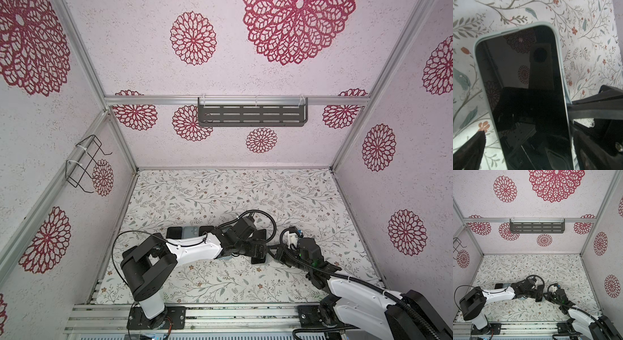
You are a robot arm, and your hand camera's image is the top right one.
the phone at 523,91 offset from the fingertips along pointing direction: 2.1 centimeters.
